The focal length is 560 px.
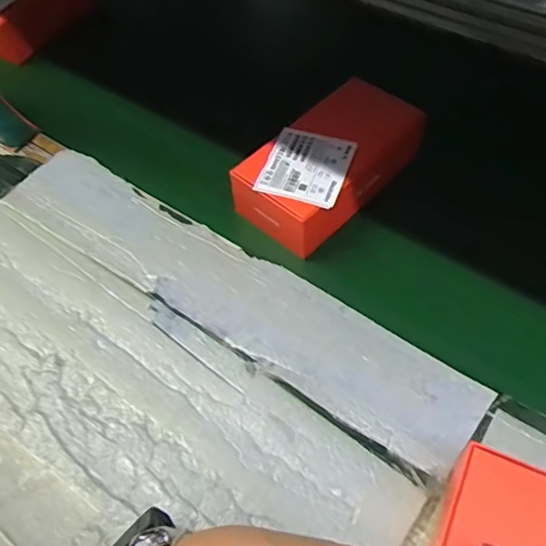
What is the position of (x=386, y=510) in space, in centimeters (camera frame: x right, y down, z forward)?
(7.7, 16.2, 38.0)

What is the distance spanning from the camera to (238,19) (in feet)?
2.839

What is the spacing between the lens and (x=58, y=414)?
43.6cm

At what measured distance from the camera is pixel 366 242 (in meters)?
0.523

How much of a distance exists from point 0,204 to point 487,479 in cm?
49.1

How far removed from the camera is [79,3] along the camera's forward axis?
0.770 metres

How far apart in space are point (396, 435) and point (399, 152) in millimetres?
271

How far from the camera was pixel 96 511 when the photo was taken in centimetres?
39.4

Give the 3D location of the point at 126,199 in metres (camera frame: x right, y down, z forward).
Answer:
(-0.142, -0.071, 0.540)

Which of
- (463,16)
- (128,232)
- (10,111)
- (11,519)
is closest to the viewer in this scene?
(11,519)

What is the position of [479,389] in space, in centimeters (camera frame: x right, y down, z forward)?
(15.6, 8.8, 42.1)

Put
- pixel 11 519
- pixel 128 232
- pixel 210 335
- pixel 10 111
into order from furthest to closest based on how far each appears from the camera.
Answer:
pixel 10 111
pixel 128 232
pixel 210 335
pixel 11 519

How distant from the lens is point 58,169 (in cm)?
57.2

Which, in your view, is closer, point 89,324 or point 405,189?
point 89,324

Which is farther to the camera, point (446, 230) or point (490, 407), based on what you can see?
point (446, 230)

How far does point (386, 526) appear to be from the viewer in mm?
375

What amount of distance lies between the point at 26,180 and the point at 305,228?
11.79 inches

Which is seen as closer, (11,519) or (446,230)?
(11,519)

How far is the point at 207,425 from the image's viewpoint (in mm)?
426

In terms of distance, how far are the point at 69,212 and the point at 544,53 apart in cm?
59.5

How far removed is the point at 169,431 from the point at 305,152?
27.0cm

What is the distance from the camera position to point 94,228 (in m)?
0.532

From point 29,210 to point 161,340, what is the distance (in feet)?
0.679
